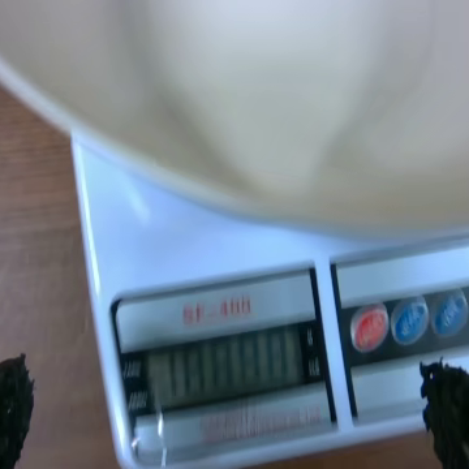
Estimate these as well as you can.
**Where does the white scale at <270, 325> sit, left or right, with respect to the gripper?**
Right

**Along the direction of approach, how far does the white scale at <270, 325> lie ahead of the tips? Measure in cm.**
4.1 cm

